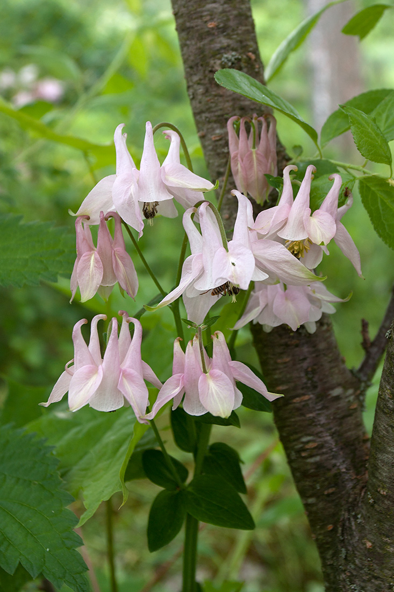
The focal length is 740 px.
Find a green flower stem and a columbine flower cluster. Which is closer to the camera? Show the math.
Green flower stem: at (143, 259), depth: about 32.0 cm
Columbine flower cluster: at (202, 271), depth: about 28.0 cm
Comparison: 28.0 < 32.0
Answer: columbine flower cluster
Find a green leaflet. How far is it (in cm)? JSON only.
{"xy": [262, 96], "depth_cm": 28.7}
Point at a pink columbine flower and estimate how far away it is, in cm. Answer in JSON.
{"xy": [144, 184], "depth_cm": 28.9}
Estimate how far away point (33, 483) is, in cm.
34.8
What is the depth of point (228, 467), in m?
0.359
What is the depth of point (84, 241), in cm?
30.1
